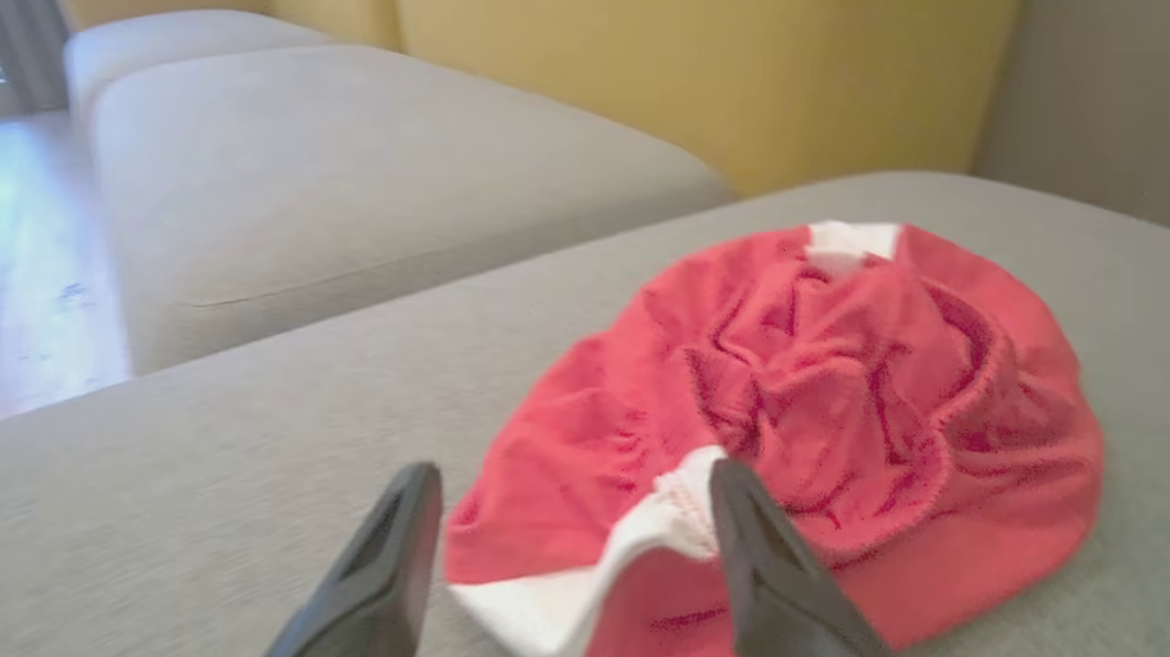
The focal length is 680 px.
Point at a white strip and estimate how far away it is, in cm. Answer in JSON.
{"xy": [841, 243], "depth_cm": 26.0}
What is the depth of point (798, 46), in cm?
62.2
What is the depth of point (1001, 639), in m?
0.181
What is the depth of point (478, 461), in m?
0.237
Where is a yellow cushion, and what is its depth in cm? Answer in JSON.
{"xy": [778, 32], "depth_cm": 63.0}
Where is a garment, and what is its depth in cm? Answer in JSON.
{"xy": [834, 352], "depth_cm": 18.6}
